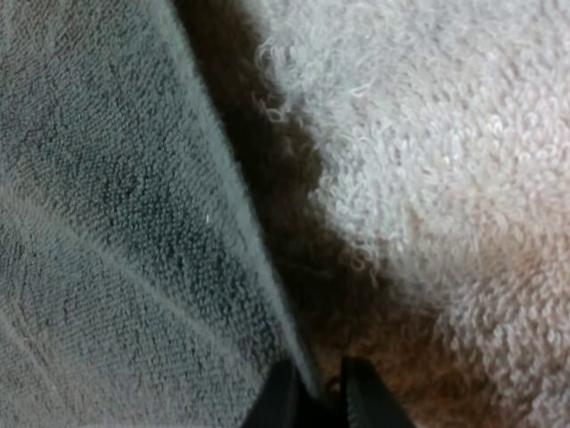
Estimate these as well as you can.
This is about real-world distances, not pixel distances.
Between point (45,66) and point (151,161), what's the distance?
Around 5 centimeters.

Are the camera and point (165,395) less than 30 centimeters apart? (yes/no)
Yes.

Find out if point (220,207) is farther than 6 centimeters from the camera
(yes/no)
Yes.

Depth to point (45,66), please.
Around 16 centimeters.

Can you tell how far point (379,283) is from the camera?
Around 13 centimeters.

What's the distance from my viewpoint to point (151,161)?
Around 14 centimeters.

